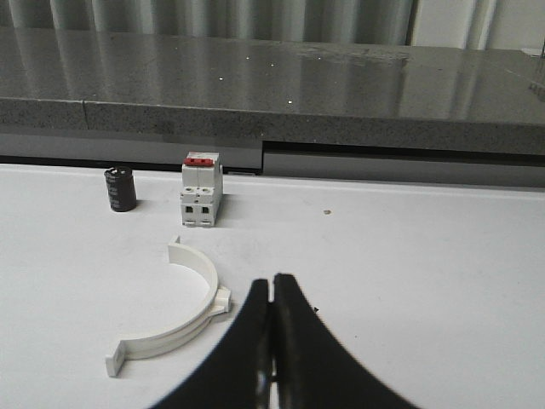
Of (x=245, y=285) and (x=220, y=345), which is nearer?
(x=220, y=345)

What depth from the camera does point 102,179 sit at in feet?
1.877

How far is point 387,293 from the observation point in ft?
1.271

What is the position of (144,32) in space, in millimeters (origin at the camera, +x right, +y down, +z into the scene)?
(-313, -404, 1056)

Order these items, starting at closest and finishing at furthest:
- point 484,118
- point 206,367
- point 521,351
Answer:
1. point 206,367
2. point 521,351
3. point 484,118

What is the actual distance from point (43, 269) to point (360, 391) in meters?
0.412

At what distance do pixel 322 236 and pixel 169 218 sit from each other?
179 millimetres

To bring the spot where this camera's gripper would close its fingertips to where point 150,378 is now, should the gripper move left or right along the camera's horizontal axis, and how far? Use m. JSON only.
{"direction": "left", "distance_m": 0.088}

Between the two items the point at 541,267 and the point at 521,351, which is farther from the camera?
the point at 541,267

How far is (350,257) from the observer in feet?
1.425

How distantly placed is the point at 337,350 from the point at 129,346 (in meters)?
0.271

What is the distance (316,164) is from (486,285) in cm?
26.5

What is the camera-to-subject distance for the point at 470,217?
0.513 m

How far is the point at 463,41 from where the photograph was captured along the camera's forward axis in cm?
105.4

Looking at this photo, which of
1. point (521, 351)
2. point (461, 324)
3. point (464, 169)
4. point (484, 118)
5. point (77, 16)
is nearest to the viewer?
point (521, 351)

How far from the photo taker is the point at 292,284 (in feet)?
0.351

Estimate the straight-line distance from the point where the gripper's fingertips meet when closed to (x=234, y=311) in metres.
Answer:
0.258

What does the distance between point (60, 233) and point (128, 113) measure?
0.176m

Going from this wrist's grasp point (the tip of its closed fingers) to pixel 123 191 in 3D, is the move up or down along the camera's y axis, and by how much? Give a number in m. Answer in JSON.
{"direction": "up", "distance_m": 0.036}

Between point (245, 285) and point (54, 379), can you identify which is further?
point (245, 285)

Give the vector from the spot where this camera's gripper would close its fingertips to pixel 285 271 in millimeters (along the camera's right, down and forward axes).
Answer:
(13, 43, 295)

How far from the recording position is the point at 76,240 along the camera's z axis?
0.447 metres

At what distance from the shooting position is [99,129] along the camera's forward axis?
56.0 cm

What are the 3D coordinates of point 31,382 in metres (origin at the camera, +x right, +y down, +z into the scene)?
(-0.166, 0.131, 0.295)

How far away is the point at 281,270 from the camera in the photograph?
0.412 m

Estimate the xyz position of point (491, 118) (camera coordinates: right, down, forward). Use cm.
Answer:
(28.4, -9.8, 54.1)

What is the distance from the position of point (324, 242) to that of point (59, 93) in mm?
410
